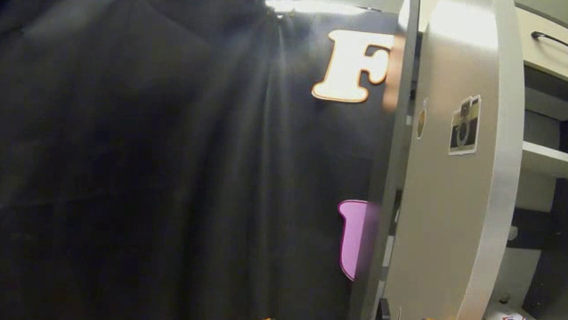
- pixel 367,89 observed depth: 82.6 cm
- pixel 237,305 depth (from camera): 72.5 cm
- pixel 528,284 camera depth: 47.3 cm
